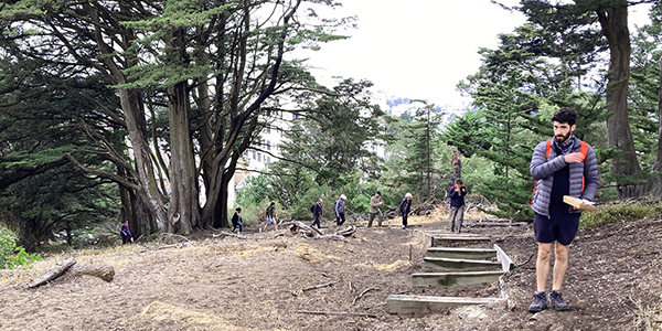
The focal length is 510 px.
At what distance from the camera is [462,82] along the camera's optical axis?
40062 millimetres

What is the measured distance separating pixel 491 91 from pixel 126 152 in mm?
18815

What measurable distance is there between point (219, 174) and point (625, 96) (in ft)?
49.1

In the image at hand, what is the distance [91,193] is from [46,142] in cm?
695

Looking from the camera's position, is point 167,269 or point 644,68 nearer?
point 167,269

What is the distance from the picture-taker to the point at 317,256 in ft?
34.6

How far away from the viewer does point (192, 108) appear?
80.0 feet

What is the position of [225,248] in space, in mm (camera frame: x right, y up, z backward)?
(-2438, -1927, -11773)

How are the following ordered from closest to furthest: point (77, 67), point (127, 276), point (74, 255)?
1. point (127, 276)
2. point (74, 255)
3. point (77, 67)

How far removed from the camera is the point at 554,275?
4.36m

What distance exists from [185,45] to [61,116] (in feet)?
24.8

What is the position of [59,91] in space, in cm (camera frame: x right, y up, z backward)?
(-1081, 296, -2022)

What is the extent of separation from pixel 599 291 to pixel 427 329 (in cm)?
161

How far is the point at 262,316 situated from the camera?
6355 millimetres

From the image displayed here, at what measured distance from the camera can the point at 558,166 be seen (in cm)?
423

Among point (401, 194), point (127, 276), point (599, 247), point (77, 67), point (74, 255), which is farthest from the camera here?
point (401, 194)

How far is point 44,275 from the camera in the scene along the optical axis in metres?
7.75

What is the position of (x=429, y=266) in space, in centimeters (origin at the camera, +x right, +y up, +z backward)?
(169, -172, -869)

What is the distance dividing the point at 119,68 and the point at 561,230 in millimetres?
18248

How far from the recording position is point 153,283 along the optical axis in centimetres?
780

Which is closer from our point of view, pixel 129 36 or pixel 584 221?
pixel 584 221

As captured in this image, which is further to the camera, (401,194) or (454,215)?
(401,194)
